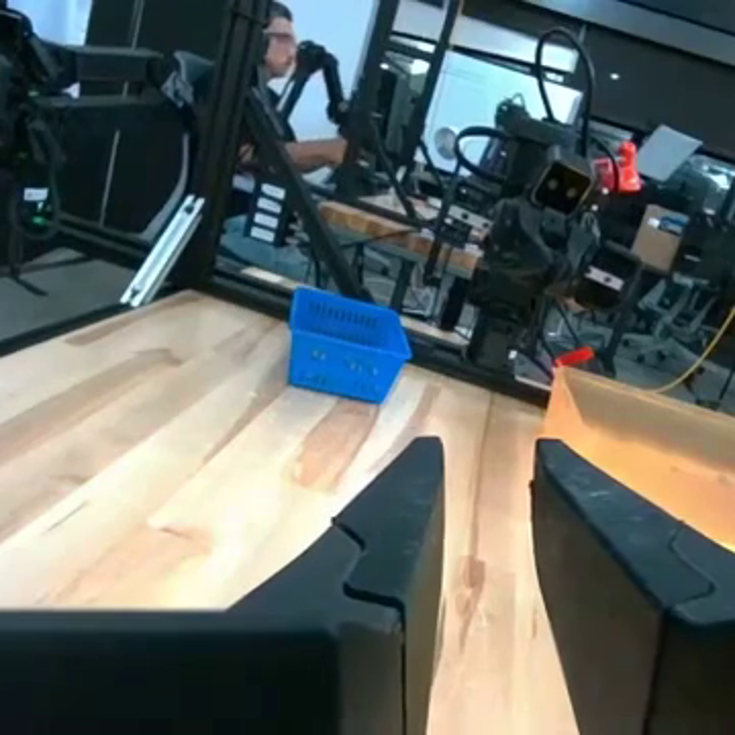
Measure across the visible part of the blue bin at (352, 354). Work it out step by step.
Actual size ≈ 10.2 cm
Opposite edges: (293, 334), (404, 362)
Size in the image = √((404 − 293)² + (362 − 334)²) = 114 px
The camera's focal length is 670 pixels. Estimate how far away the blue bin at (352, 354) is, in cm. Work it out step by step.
Depth = focal length × actual size ÷ size in the image = 670 × 10.2 ÷ 114 = 59.9 cm
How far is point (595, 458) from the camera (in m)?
0.54
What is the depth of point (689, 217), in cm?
396.3
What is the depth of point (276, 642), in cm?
3.4
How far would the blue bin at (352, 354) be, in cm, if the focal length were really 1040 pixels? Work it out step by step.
Depth = focal length × actual size ÷ size in the image = 1040 × 10.2 ÷ 114 = 93.1 cm
